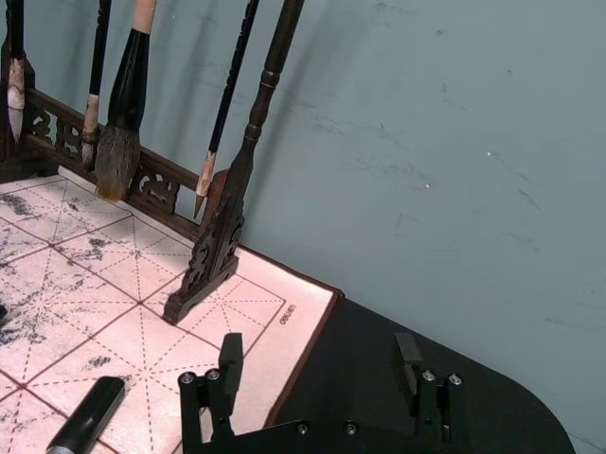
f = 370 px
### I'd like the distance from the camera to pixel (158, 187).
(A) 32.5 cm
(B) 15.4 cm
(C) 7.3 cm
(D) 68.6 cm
(A) 32.5 cm

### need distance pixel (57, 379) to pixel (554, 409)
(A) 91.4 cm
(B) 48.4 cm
(B) 48.4 cm

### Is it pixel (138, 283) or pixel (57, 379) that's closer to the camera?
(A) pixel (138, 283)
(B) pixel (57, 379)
(B) pixel (57, 379)

